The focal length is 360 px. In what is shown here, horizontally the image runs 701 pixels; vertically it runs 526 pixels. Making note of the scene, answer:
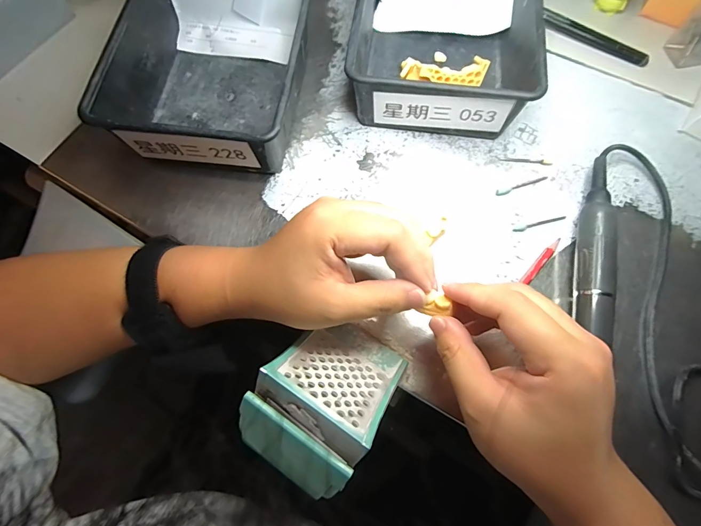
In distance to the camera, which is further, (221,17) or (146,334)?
(221,17)

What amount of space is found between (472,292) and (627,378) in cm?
17.1

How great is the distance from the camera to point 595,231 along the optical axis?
0.934ft

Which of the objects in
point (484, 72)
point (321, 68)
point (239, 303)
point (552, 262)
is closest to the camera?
point (239, 303)

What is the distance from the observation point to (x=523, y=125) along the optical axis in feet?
1.126

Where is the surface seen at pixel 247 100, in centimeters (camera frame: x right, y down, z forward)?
(-10.1, -16.0, 35.6)

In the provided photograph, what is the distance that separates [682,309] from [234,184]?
0.386 meters

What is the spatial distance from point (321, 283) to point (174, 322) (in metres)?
0.116

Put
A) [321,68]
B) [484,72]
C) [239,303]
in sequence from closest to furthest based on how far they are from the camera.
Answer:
[239,303]
[484,72]
[321,68]

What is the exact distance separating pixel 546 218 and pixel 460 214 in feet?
0.237

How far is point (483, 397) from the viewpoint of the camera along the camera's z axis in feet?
0.631

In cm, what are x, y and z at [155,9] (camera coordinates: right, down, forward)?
(-18.5, -24.1, 34.2)

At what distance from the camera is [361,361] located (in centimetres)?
26.5

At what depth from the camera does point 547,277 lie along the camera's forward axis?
0.298 meters

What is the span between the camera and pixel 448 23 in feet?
1.245

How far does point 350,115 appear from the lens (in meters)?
0.352

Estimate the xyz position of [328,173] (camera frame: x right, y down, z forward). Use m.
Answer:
(-0.020, -0.083, 0.333)

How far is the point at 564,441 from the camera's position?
0.569 feet

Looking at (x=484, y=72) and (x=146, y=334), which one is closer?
(x=146, y=334)

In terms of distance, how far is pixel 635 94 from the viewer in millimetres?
353

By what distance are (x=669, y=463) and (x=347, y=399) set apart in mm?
229

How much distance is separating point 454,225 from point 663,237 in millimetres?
175

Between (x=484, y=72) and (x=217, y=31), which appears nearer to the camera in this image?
(x=484, y=72)
